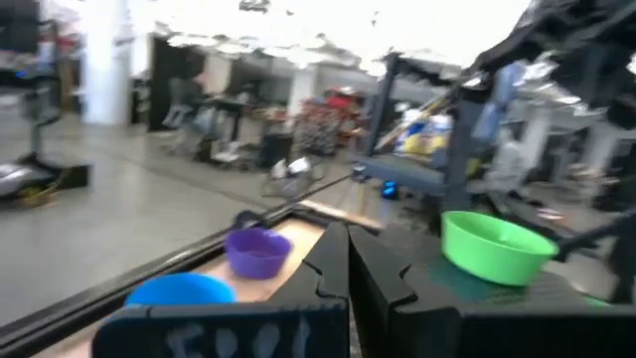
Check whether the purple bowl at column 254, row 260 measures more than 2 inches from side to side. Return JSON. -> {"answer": true}
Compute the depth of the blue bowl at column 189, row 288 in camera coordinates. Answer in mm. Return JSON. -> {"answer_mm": 404}
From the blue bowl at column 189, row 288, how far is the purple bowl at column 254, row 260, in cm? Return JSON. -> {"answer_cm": 9.3}
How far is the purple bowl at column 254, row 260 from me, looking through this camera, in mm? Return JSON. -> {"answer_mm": 458}
